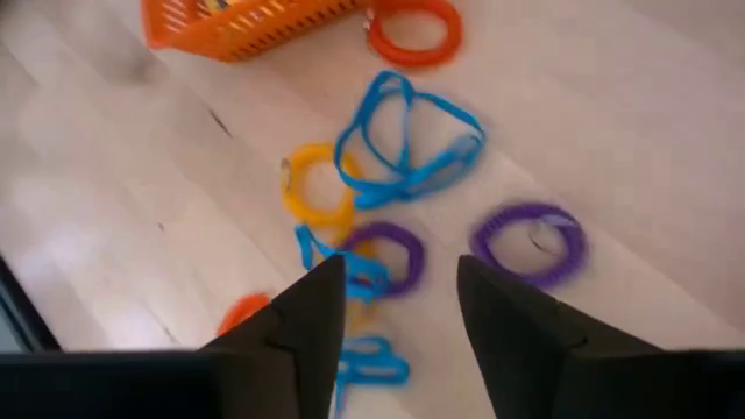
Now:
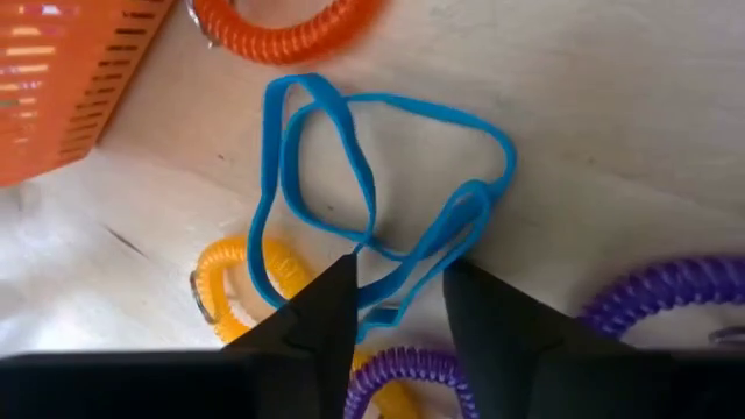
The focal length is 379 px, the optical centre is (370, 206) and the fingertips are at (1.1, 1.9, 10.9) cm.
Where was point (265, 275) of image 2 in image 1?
[341, 166]
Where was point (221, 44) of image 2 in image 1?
[370, 42]
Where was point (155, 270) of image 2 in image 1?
[233, 146]
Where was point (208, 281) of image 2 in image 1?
[292, 163]
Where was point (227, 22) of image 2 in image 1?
[376, 33]
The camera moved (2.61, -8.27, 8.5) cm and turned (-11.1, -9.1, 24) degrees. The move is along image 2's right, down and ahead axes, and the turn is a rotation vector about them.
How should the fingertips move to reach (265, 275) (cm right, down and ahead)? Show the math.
Same point in image 1: (341, 166)
Lens distortion: small
Without the rotation = (341, 166) rotated by (11.1, 9.1, -24) degrees = (370, 95)
Shift in y = 95 − 275 = -180 px
Pixels from centre = 95 − 206 = -111 px
Depth = (focal length × move down − pixels from centre × move ahead) ÷ shift = (379 × (-8.27) − (-111) × 8.5) ÷ (-180) = (-3134.33 − (-943.5)) ÷ (-180) = -2190.83 ÷ (-180) = 12.2 cm
Right of the camera = (x − centre x) × depth ÷ focal length = (265 − 370) × 12.2 ÷ 379 = -3.4 cm
Down from the camera = (y − centre y) × depth ÷ focal length = (275 − 206) × 12.2 ÷ 379 = 2.2 cm
From the fingertips = (right, down, depth) − fingertips = (-3.4, 2.2, 12.2) − (1.1, 1.9, 10.9) = (-4.5, 0.3, 1.3) cm
Between the fingers? maybe
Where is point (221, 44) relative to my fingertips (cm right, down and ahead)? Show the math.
Same point in image 1: (370, 42)
Lens distortion: small
Without the rotation = (370, 42) rotated by (11.1, 9.1, -24) degrees = (342, -49)
Shift in x = 342 − 221 = 121 px
Pixels from centre = 342 − 370 = -28 px
Depth = (focal length × move right − pixels from centre × move ahead) ÷ shift = (379 × 2.61 − (-28) × 8.5) ÷ 121 = (989.19 − (-238)) ÷ 121 = 1227.19 ÷ 121 = 10.1 cm
Right of the camera = (x − centre x) × depth ÷ focal length = (221 − 370) × 10.1 ÷ 379 = -4.0 cm
Down from the camera = (y − centre y) × depth ÷ focal length = (44 − 206) × 10.1 ÷ 379 = -4.3 cm
From the fingertips = (right, down, depth) − fingertips = (-4.0, -4.3, 10.1) − (1.1, 1.9, 10.9) = (-5.1, -6.2, -0.8) cm
Between the fingers? no
